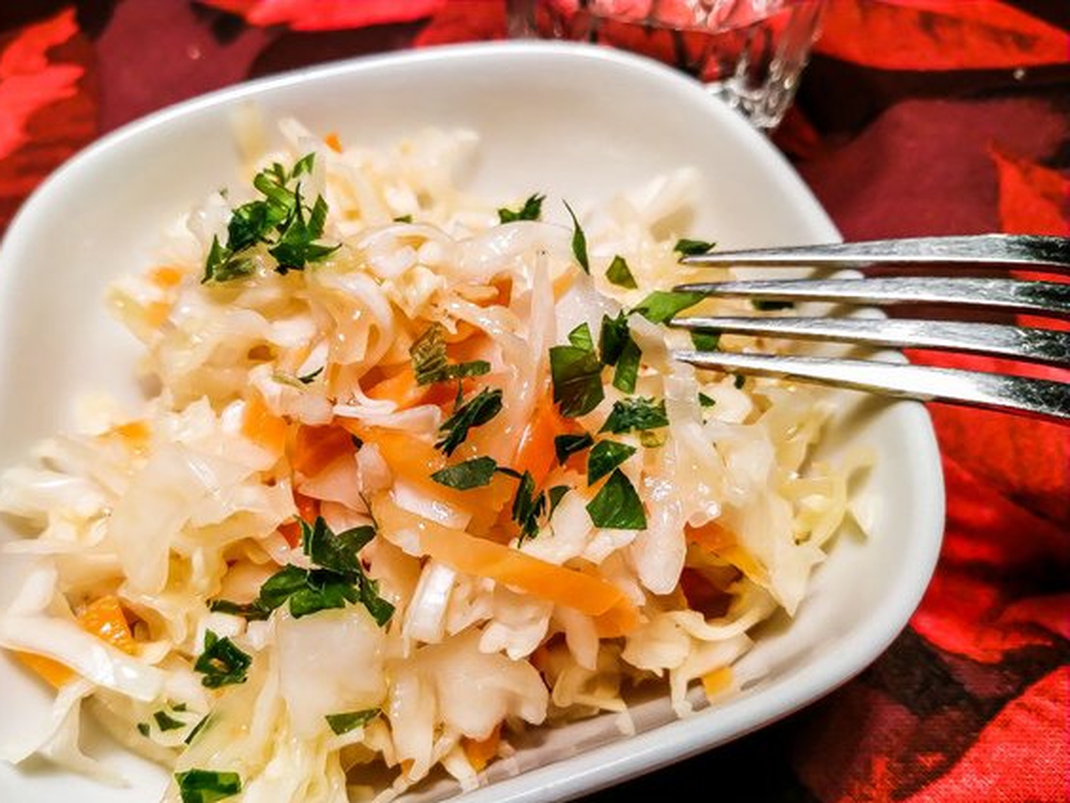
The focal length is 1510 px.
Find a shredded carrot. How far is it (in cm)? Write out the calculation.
Pixel: (513, 568)
Opposite edges: (374, 511), (638, 619)
Span in pixels = sqrt((638 - 374)**2 + (619 - 511)**2) = 285 px
Real span ~ 4.5 cm
Depth = focal length * real span / span in pixels = 1510 * 4.5 / 285 = 23.8 cm
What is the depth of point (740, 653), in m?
0.252
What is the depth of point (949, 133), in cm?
35.8
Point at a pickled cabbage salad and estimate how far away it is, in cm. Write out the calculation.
Pixel: (403, 494)
Opposite edges: (0, 646), (774, 342)
Span in pixels = sqrt((774 - 0)**2 + (646 - 342)**2) = 832 px
Real span ~ 13.8 cm
Depth = focal length * real span / span in pixels = 1510 * 13.8 / 832 = 25.0 cm
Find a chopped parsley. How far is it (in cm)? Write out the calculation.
Pixel: (327, 576)
Opposite edges: (260, 589), (361, 568)
Span in pixels = sqrt((361 - 260)**2 + (589 - 568)**2) = 103 px
Real span ~ 1.6 cm
Depth = focal length * real span / span in pixels = 1510 * 1.6 / 103 = 23.5 cm
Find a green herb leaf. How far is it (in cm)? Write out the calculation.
Pixel: (619, 352)
Opposite edges: (611, 317), (628, 393)
Span in pixels = sqrt((628 - 611)**2 + (393 - 317)**2) = 78 px
Real span ~ 1.3 cm
Depth = focal length * real span / span in pixels = 1510 * 1.3 / 78 = 25.2 cm
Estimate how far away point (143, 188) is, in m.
0.306
